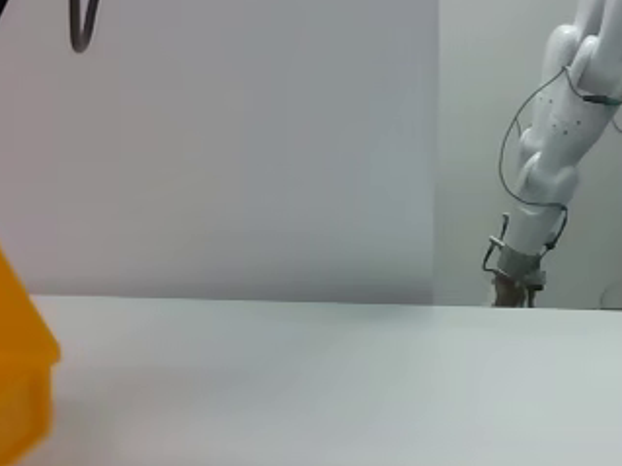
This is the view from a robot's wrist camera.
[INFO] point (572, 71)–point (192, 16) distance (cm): 124
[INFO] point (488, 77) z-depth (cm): 250
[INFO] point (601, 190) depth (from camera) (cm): 260
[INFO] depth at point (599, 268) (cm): 264
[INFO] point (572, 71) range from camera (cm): 193
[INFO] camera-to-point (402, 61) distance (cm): 80
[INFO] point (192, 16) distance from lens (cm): 81
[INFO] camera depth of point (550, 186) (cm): 201
